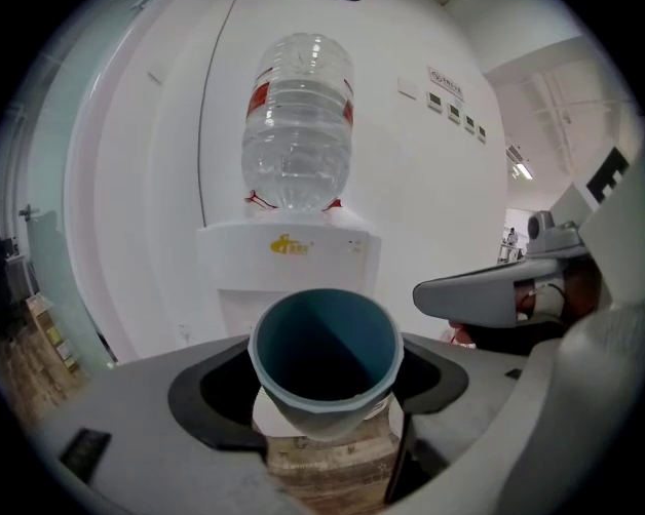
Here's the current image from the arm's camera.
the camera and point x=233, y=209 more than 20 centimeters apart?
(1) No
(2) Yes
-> 2
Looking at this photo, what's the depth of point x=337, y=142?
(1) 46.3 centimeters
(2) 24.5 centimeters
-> 2
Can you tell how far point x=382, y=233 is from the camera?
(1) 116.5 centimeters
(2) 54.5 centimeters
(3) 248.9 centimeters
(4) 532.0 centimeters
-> 2
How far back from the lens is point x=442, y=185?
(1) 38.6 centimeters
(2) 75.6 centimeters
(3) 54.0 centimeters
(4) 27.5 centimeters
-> 3
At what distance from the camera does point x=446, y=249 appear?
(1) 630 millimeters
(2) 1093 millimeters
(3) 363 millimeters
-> 1
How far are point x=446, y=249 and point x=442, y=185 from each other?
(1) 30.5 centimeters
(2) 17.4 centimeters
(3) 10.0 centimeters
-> 1
